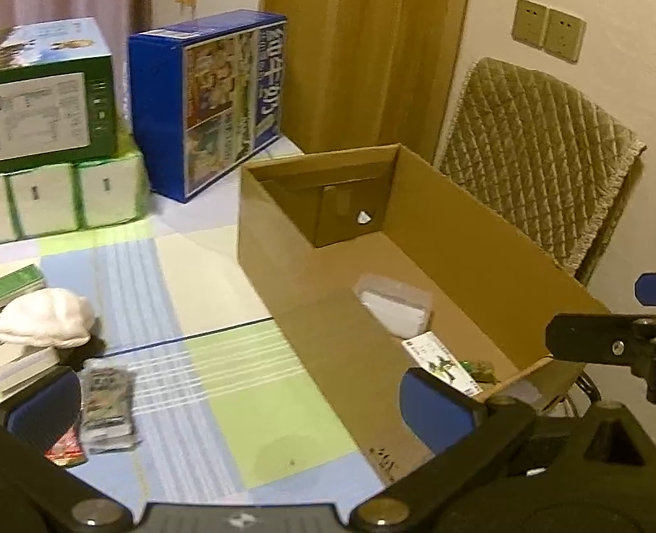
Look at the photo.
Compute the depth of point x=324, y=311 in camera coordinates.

roughly 398 millimeters

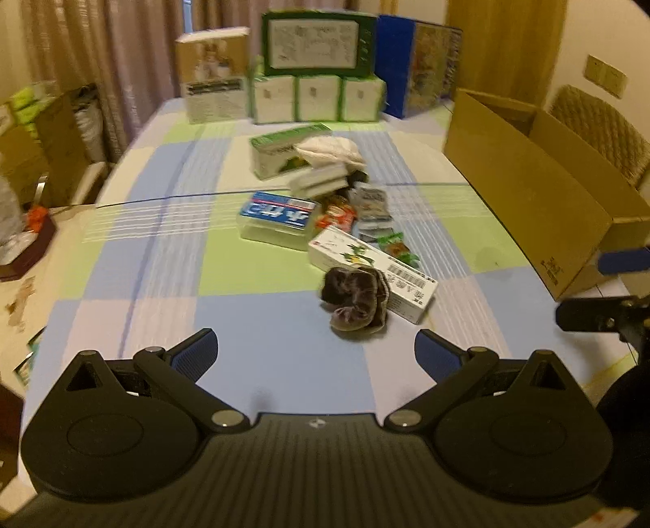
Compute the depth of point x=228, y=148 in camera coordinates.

roughly 476 millimeters

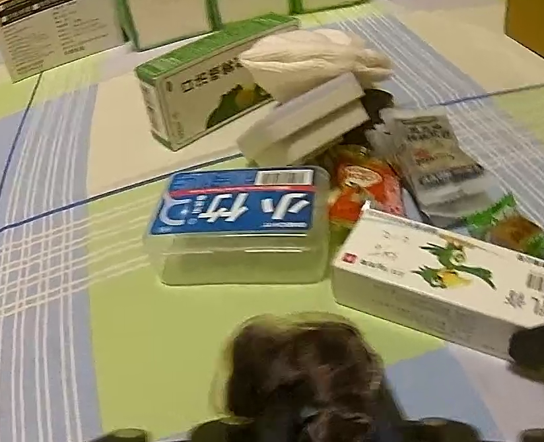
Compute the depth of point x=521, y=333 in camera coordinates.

roughly 163 millimeters

